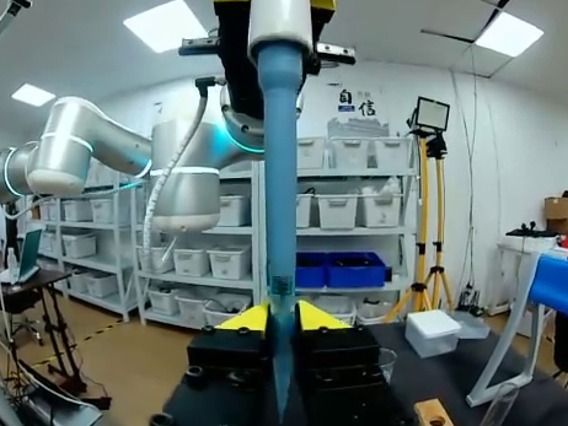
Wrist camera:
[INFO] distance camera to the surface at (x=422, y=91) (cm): 219
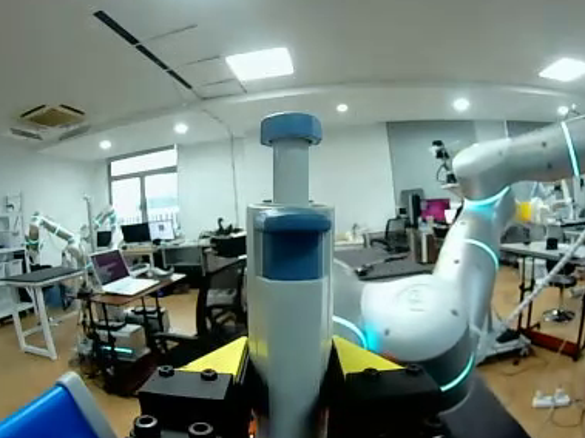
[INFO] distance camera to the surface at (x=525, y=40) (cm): 224
